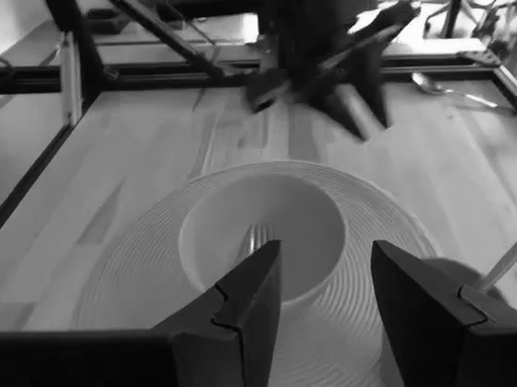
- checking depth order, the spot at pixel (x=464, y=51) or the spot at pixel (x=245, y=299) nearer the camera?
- The spot at pixel (x=245, y=299).
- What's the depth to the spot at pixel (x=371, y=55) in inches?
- 11.9 inches.
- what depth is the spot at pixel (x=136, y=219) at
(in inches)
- 17.0 inches.
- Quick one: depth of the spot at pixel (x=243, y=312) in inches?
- 2.5 inches.
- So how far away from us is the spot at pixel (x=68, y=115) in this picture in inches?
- 23.6 inches.
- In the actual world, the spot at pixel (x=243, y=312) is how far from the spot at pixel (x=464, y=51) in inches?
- 29.6 inches.
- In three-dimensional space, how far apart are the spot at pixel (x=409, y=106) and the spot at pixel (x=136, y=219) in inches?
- 17.4 inches.
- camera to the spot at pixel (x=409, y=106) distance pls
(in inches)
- 21.6 inches.
